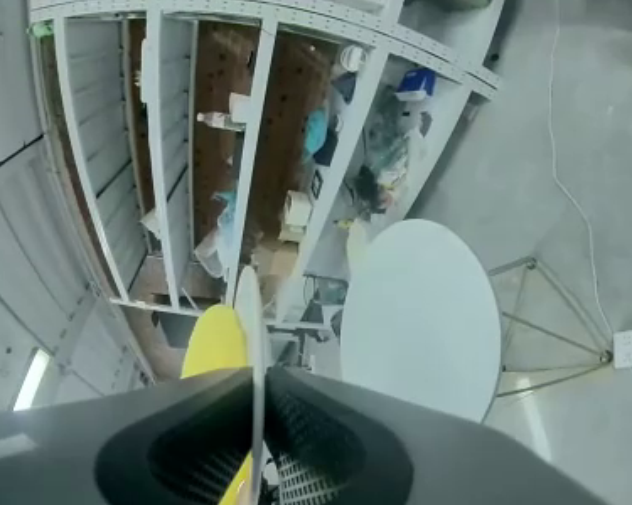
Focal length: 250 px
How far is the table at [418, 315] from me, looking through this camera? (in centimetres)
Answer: The table at [418, 315] sits about 47.4 cm away.
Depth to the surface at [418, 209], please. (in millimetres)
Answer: Looks like 1440 mm.
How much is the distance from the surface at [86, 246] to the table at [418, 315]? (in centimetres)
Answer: Looks like 268.7 cm.
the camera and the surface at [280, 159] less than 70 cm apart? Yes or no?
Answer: No.
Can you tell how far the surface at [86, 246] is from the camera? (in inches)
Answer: Depth: 71.0 in.
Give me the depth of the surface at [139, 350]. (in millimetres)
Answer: Close to 3363 mm.
